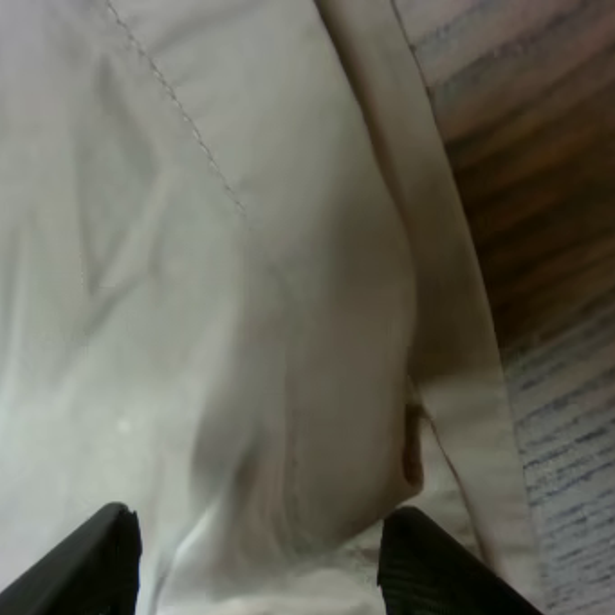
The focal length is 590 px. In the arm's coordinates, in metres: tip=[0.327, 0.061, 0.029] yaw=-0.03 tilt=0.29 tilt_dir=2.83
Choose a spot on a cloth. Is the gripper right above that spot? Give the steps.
Cloth: pixel (53, 242)
Going straight down, the gripper lands at: (305, 426)
Offset right in the picture ≈ -0.061 m
Offset up in the picture ≈ 0.036 m
Picture right, in the arm's axes = (cos(yaw), sin(yaw)) = (cos(-0.03), sin(-0.03)) = (1.000, -0.030)
Picture up, in the arm's axes = (-sin(yaw), cos(yaw)) = (0.030, 1.000)
Move = offset right * picture right + offset up * picture up = -0.061 * (1.000, -0.030) + 0.036 * (0.030, 1.000) = (-0.060, 0.038) m
Goal = tip + move = (0.327, 0.061) + (-0.060, 0.038) = (0.267, 0.099) m
Distance to move = sqrt((-0.060)^2 + 0.038^2) = 0.071 m
Lined up (within 0.02 m)? 0.071 >= 0.02, so no
